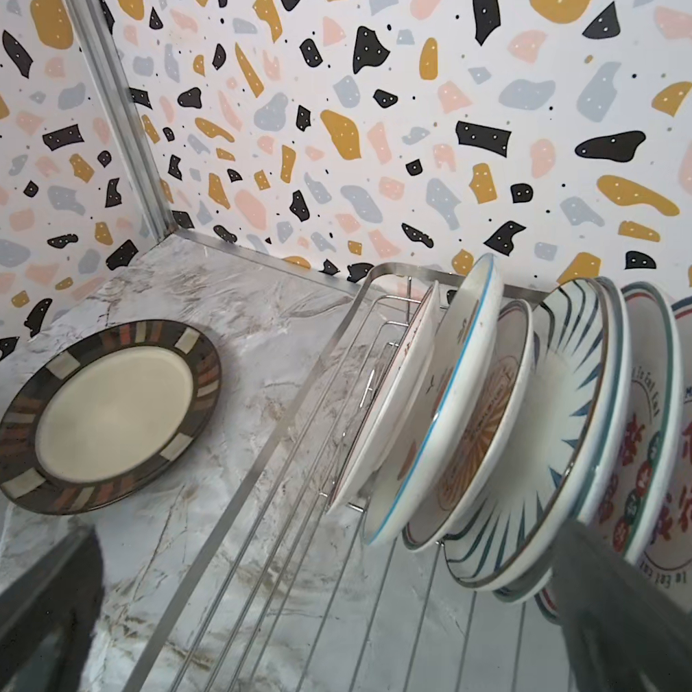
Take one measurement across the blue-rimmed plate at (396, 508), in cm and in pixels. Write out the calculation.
True span ~ 16.2 cm
Opposite edges: (381, 543), (497, 269)
Span in pixels = sqrt((497 - 381)**2 + (543 - 269)**2) = 298 px
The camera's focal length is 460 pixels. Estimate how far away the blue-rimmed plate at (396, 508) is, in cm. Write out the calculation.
Depth = focal length * true span / span in pixels = 460 * 16.2 / 298 = 25.0 cm
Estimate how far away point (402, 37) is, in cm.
44.0
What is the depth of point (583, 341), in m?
0.261
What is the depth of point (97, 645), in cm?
33.4
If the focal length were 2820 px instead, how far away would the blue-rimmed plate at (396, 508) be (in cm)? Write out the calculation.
Depth = focal length * true span / span in pixels = 2820 * 16.2 / 298 = 153.3 cm
